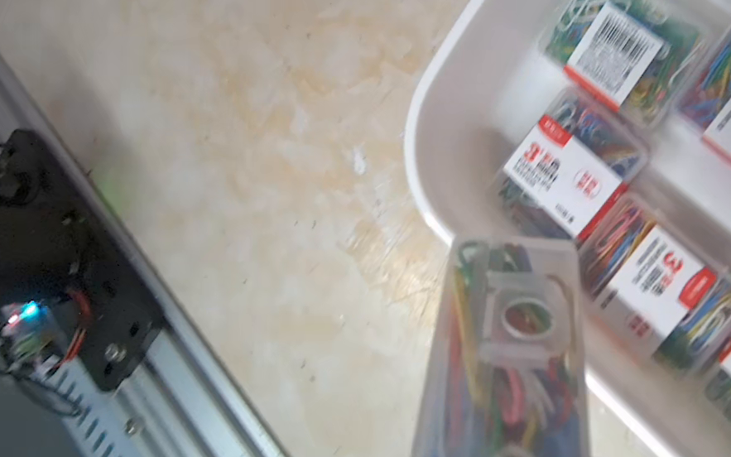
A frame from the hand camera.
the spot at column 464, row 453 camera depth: 80 mm
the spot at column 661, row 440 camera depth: 194 mm
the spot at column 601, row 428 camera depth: 265 mm
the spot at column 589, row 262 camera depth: 245 mm
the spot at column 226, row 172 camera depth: 401 mm
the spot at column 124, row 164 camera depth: 454 mm
